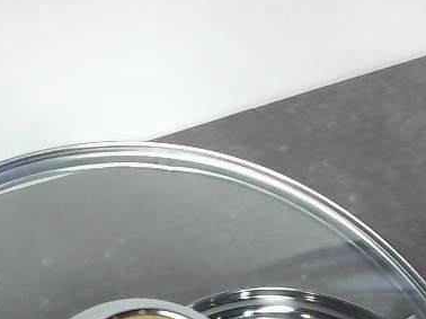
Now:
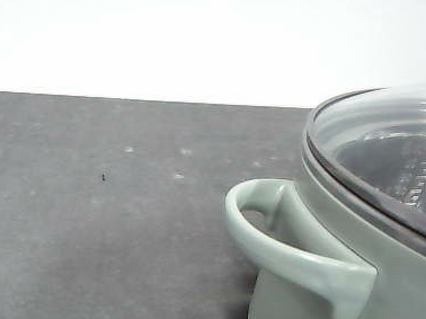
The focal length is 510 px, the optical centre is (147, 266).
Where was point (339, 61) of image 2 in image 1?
[160, 109]
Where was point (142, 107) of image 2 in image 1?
[2, 209]
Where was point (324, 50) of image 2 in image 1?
[143, 105]
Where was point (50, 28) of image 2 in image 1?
out of view
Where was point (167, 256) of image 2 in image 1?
out of view
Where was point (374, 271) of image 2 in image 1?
out of view
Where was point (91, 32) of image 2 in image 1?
out of view
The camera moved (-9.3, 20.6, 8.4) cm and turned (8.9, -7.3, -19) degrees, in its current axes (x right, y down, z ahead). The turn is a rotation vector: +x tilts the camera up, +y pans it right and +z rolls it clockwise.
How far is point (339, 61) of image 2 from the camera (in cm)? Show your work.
In image 1: (160, 109)
Lens distortion: small
Without the rotation = (160, 109) rotated by (-8.9, 7.3, 19) degrees = (260, 212)
Parallax in y = 212 - 61 = 151 px
Pixels from centre = 212 - 266 = -54 px
Depth = (focal length · move down - pixels from centre · move ahead) / parallax = (510 · 20.6 - (-54) · 8.4) / 151 = (10506 - (-453.6)) / 151 = 10959.6 / 151 = 72.6 cm
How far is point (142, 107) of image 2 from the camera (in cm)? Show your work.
In image 1: (2, 209)
Lens distortion: small
Without the rotation = (2, 209) rotated by (-8.9, 7.3, 19) degrees = (83, 256)
Parallax in y = 256 - 107 = 149 px
Pixels from centre = 256 - 266 = -10 px
Depth = (focal length · move down - pixels from centre · move ahead) / parallax = (510 · 20.6 - (-10) · 8.4) / 149 = (10506 - (-84)) / 149 = 10590 / 149 = 71.1 cm
